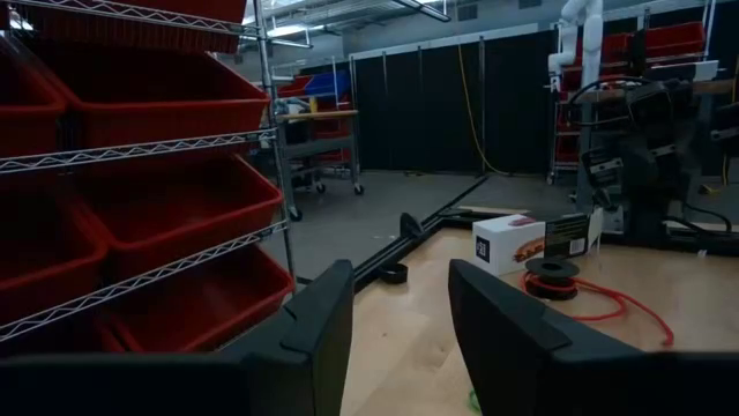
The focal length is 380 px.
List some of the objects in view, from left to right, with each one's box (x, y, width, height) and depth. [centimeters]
1. red plastic bin: [0, 191, 106, 133]; 87.9 cm
2. metal wire shelf: [0, 128, 275, 46]; 83.3 cm
3. red plastic bin: [0, 44, 65, 113]; 73.5 cm
4. red plastic bin: [17, 6, 222, 47]; 88.7 cm
5. red plastic bin: [27, 40, 241, 108]; 113.6 cm
6. red plastic bin: [77, 156, 205, 125]; 112.6 cm
7. red plastic bin: [110, 245, 184, 107]; 121.0 cm
8. workbench: [277, 110, 87, 111]; 369.7 cm
9. red plastic bin: [277, 75, 36, 23]; 469.2 cm
10. workbench: [342, 215, 397, 201]; 39.4 cm
11. black tape roll: [378, 263, 30, 21]; 57.0 cm
12. white cardboard box: [473, 215, 73, 60]; 55.4 cm
13. orange cord: [521, 272, 153, 75]; 47.3 cm
14. black spool: [525, 259, 55, 41]; 48.7 cm
15. red plastic bin: [644, 22, 60, 36]; 288.3 cm

